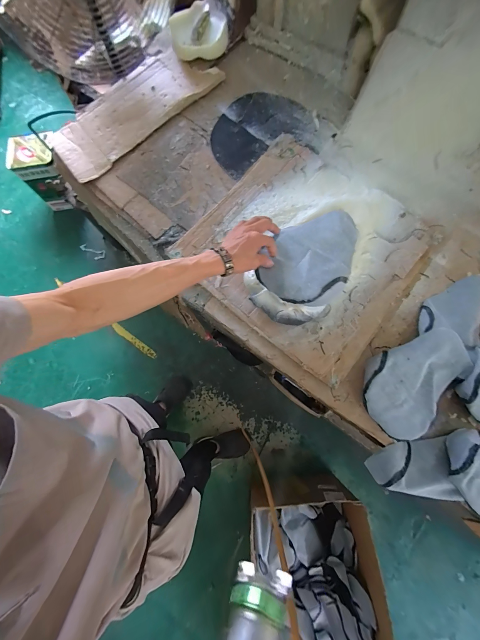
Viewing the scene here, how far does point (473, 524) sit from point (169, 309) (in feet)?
4.702

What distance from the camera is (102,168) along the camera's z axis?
0.846 metres

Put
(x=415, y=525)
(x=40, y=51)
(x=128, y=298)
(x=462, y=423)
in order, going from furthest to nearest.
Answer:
(x=415, y=525)
(x=40, y=51)
(x=462, y=423)
(x=128, y=298)

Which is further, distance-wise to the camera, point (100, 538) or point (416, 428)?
point (416, 428)

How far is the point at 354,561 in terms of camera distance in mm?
1078

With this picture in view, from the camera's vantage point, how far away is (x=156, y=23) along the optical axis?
1.230m

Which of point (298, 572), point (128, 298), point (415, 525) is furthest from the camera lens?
point (415, 525)

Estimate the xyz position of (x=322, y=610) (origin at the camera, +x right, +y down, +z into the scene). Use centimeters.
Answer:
(31.9, 112.7, 100.0)

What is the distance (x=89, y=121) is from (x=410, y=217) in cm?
111.1

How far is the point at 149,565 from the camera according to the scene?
393 mm

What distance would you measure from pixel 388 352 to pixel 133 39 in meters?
1.796

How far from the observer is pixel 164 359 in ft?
4.766

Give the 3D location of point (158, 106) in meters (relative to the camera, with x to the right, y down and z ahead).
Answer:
(-0.272, -0.717, 0.864)

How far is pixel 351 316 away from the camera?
686 millimetres

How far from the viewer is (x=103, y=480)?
33.3 centimetres

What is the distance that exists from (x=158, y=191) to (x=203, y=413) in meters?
1.059

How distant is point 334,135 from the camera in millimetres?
837

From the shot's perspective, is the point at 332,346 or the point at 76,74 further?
the point at 76,74

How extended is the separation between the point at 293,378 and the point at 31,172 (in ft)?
5.961

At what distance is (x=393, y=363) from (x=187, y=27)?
3.951ft

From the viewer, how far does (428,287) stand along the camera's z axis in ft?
2.383

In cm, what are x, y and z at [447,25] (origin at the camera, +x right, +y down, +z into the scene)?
(49.1, -69.5, 60.8)

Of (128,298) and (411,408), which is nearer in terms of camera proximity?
(128,298)
